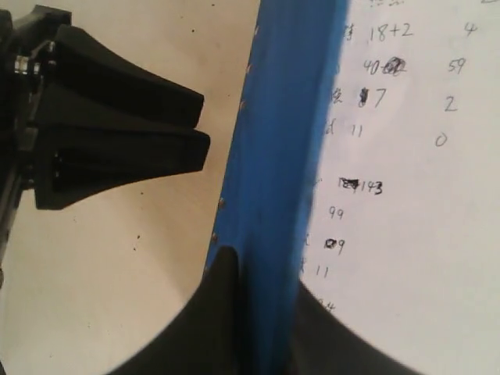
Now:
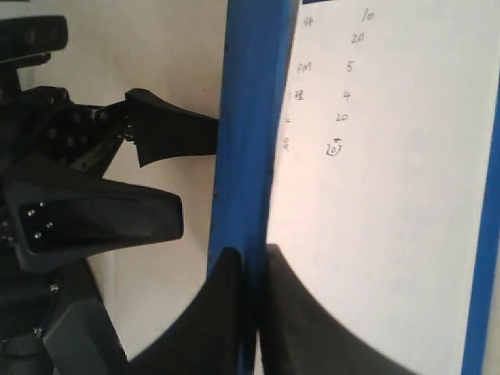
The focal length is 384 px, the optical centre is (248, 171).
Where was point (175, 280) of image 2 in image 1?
[69, 295]
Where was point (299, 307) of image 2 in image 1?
on the gripper
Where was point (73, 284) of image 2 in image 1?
out of view
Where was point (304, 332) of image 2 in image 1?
on the gripper
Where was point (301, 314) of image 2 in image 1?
on the gripper
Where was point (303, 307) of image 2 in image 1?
on the gripper
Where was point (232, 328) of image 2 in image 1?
on the gripper
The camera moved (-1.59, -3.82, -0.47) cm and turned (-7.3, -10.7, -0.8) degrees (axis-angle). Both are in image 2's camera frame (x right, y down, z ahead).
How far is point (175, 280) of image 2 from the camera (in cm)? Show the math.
Match in image 1: (69, 295)
Lens distortion: small
Corrected for the turn = (69, 295) rotated by (7.3, 10.7, 0.8) degrees = (153, 235)
Disparity in y = 235 − 280 = -45 px
Pixels from centre = 235 − 171 = 64 px
Depth = (focal length × move down − pixels from centre × move ahead) ÷ disparity = (384 × (-3.82) − 64 × (-0.47)) ÷ (-45) = (-1466.88 − (-30.08)) ÷ (-45) = -1436.8 ÷ (-45) = 31.9 cm
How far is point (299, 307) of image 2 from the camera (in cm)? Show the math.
Match in image 1: it moves with the camera, so can't triangulate
Depth ≈ 8.2 cm
